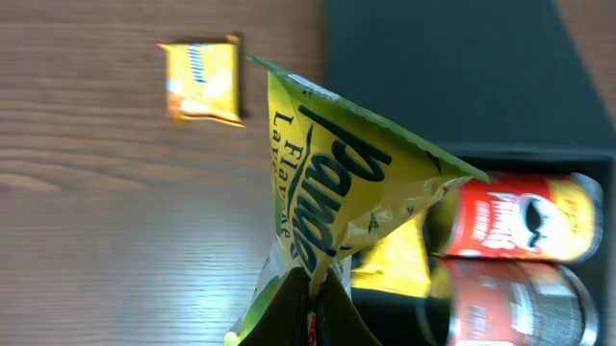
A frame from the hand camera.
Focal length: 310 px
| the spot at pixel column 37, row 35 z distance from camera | 25.9 cm |
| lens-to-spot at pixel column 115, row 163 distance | 26.5 cm |
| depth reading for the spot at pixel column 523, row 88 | 20.4 cm |
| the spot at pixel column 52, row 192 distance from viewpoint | 26.3 cm |
